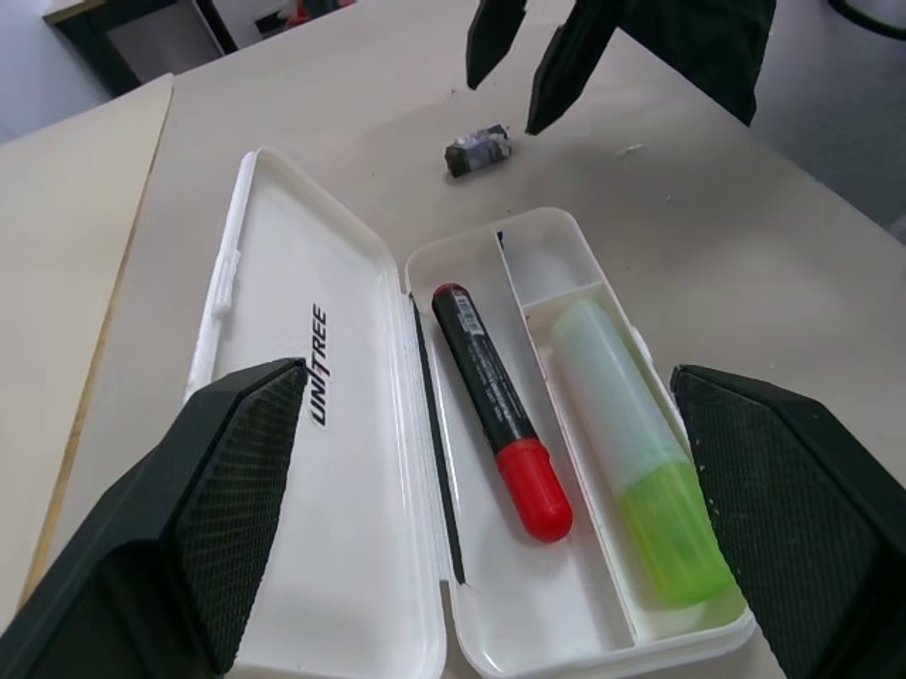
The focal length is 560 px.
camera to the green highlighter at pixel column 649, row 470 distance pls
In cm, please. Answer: 17 cm.
